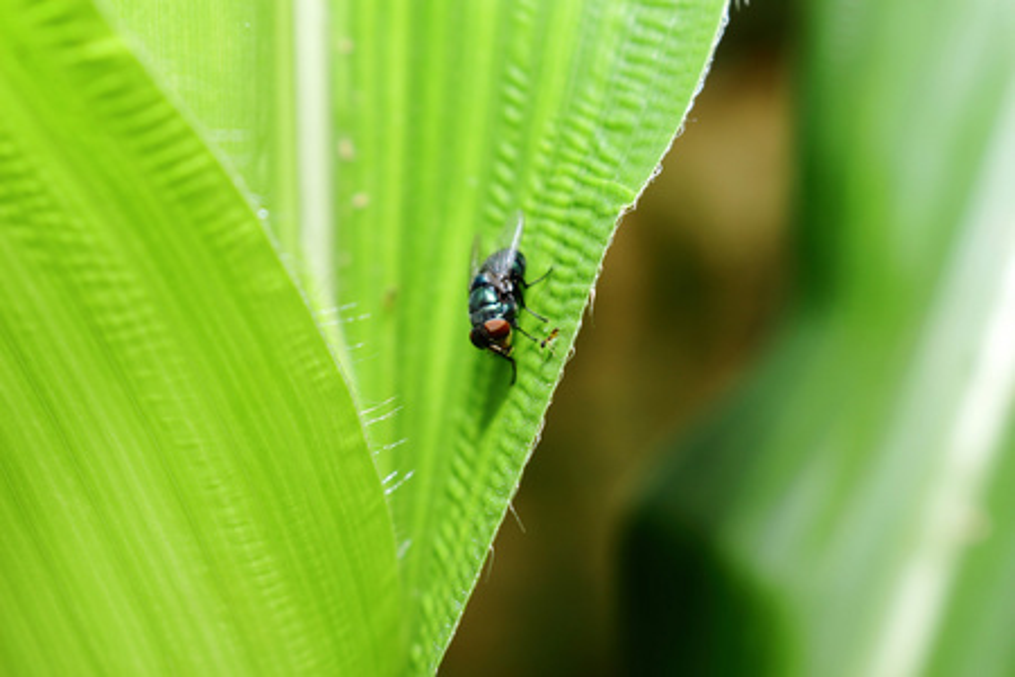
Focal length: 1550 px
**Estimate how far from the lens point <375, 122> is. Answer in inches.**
4 in or so.

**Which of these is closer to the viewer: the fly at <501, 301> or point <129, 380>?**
Point <129, 380>, I think.

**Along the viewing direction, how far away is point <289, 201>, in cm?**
Approximately 9 cm.

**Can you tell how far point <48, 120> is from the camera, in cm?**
I'd say 7 cm.

